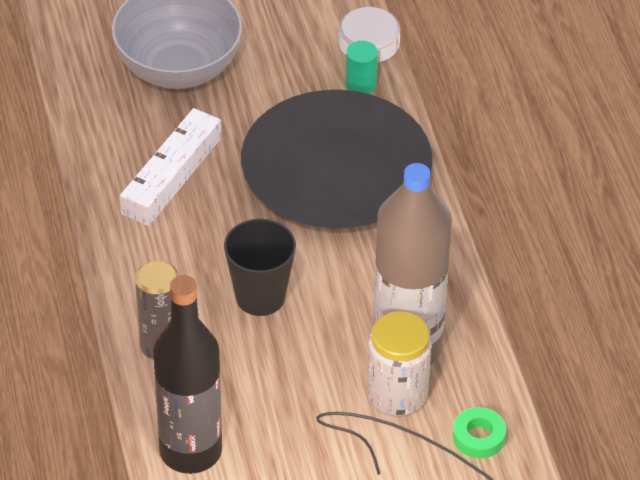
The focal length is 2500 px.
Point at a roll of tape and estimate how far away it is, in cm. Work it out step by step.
Pixel: (477, 444)
Endpoints: (453, 433), (505, 433)
Size in the image = 505 - 453 = 52 px
True size: about 6.3 cm
Depth = focal length * true size / size in the image = 2500 * 6.3 / 52 = 302.9 cm
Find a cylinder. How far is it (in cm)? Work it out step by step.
Pixel: (361, 67)
Endpoints: (360, 91), (362, 40)
Size in the image = sqrt((362 - 360)^2 + (91 - 40)^2) = 51 px
True size: about 7.0 cm
Depth = focal length * true size / size in the image = 2500 * 7.0 / 51 = 343.1 cm
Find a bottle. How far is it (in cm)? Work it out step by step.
Pixel: (187, 385)
Endpoints: (155, 375), (219, 373)
Size in the image = sqrt((219 - 155)^2 + (375 - 373)^2) = 64 px
True size: about 7.4 cm
Depth = focal length * true size / size in the image = 2500 * 7.4 / 64 = 289.1 cm
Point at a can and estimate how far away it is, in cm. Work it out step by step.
Pixel: (371, 30)
Endpoints: (339, 35), (399, 35)
Size in the image = 399 - 339 = 60 px
True size: about 8.3 cm
Depth = focal length * true size / size in the image = 2500 * 8.3 / 60 = 345.8 cm
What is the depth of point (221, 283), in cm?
318.1
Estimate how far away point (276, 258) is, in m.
3.152
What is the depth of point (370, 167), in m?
3.313
